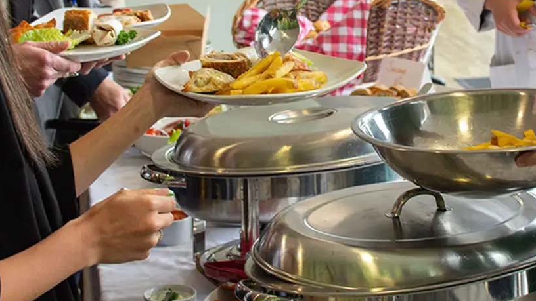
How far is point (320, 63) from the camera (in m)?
1.348
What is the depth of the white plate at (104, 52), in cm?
166.9
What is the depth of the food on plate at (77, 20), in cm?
182.7
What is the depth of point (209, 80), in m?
1.328
